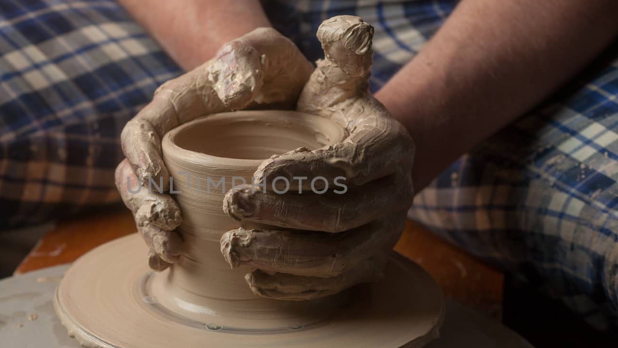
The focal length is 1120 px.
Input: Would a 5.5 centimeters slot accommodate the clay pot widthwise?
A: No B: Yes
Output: A: No
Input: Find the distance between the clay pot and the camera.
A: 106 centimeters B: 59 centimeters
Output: B: 59 centimeters
